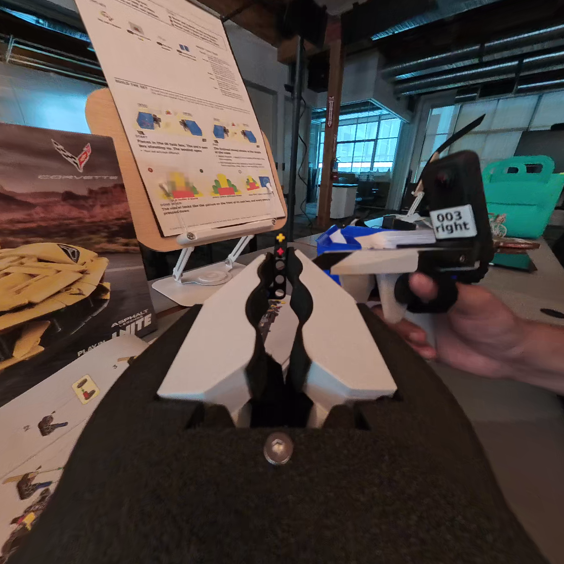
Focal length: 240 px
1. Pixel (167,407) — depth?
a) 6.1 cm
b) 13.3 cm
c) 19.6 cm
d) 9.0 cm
a
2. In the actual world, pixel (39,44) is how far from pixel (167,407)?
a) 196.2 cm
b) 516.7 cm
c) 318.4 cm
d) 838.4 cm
b
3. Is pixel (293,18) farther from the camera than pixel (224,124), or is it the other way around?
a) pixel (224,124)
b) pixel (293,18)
b
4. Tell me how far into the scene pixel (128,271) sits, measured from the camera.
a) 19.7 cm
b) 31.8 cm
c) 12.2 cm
b
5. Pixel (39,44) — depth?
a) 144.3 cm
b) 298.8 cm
b
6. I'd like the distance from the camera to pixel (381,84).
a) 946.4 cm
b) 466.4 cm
b
